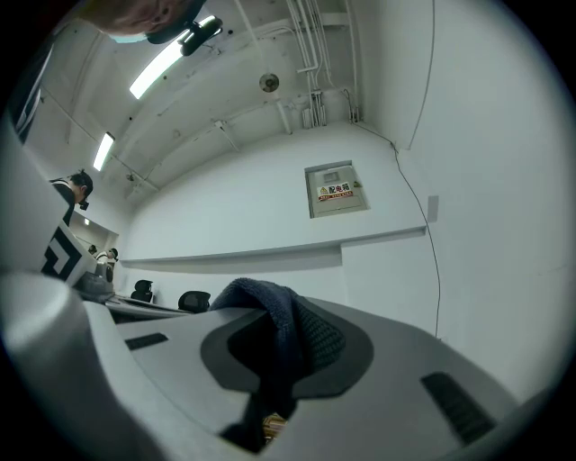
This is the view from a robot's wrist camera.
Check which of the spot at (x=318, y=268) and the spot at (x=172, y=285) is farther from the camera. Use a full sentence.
Comparing how far the spot at (x=318, y=268) and the spot at (x=172, y=285) are from the camera, the farther is the spot at (x=172, y=285).

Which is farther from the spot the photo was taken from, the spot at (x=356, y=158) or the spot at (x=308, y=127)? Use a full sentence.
In this photo, of the spot at (x=356, y=158) and the spot at (x=308, y=127), the more distant one is the spot at (x=308, y=127).

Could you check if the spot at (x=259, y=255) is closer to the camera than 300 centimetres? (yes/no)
Yes

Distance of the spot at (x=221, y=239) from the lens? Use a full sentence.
The photo places the spot at (x=221, y=239) at a depth of 117.7 centimetres.

